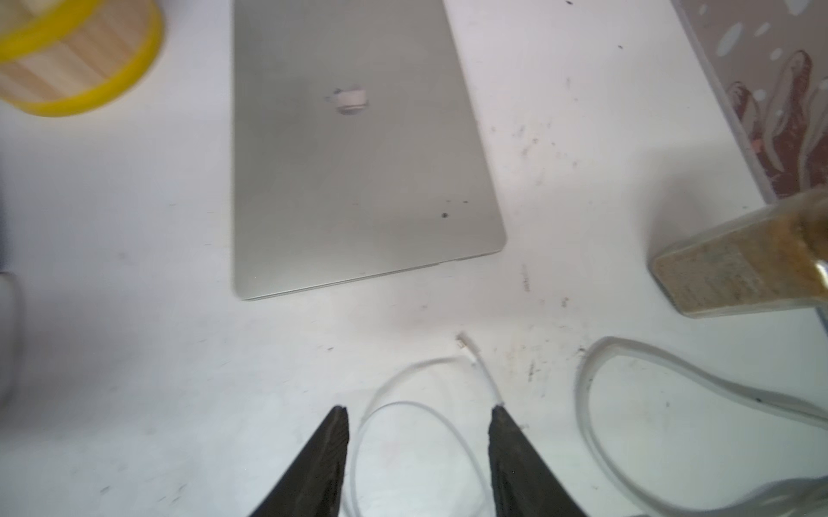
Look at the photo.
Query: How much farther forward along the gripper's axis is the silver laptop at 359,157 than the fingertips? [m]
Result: roughly 0.195 m
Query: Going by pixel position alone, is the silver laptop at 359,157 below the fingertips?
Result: no
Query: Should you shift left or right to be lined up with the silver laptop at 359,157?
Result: left
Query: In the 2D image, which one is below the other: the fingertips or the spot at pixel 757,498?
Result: the spot at pixel 757,498
